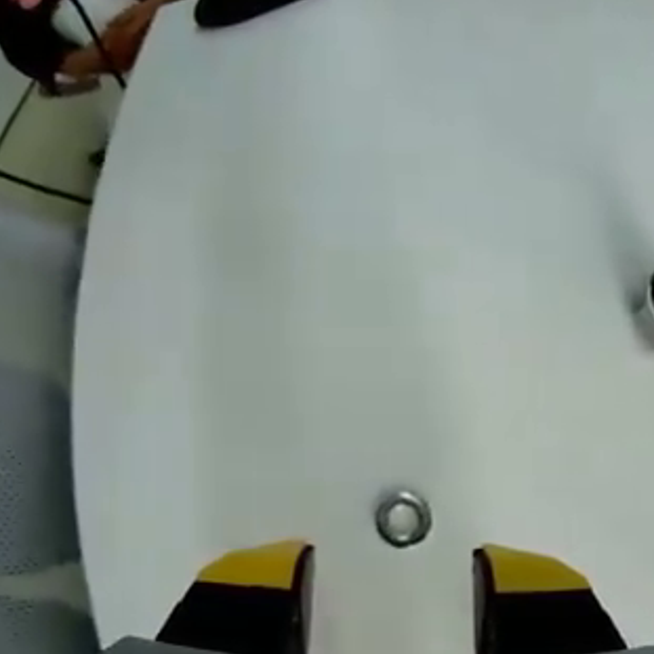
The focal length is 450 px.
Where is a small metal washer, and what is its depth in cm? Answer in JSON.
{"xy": [396, 503], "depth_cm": 14.8}
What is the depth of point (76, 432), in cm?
16.2
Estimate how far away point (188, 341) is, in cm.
17.1
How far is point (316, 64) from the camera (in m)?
0.222
